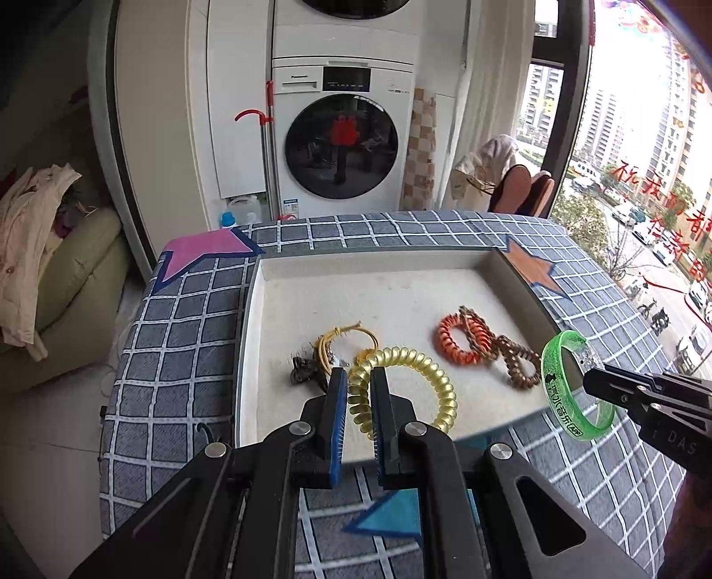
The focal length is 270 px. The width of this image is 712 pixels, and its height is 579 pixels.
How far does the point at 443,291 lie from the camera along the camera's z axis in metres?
0.30

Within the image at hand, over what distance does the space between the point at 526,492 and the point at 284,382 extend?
0.636 ft

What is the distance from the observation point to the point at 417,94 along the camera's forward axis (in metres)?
0.98

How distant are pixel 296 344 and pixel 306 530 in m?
0.16

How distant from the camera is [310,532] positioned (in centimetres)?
13.2

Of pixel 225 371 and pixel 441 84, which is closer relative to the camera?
pixel 225 371

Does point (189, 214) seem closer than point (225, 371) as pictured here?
No

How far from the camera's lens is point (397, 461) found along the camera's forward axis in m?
0.07

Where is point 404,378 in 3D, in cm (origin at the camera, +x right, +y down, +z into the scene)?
(3.7, 6.1, 22.0)

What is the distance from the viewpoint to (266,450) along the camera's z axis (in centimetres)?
6.4

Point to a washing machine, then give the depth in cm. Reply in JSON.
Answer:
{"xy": [343, 143], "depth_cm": 101.8}

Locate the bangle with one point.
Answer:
(556, 397)

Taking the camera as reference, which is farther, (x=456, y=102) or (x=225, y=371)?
(x=456, y=102)

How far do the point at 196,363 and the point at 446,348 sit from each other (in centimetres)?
23.0

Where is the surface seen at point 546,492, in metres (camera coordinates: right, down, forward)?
(0.045, 0.045, 0.043)

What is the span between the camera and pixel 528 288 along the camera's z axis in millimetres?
268

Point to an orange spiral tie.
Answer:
(459, 343)

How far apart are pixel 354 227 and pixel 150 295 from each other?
0.971 ft

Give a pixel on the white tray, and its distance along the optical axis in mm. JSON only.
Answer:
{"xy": [312, 285], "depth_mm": 293}

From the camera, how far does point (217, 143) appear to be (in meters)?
0.89

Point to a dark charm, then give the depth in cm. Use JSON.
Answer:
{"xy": [302, 370], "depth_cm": 20.0}

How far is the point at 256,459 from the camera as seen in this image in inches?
2.59

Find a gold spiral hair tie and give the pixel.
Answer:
[438, 383]
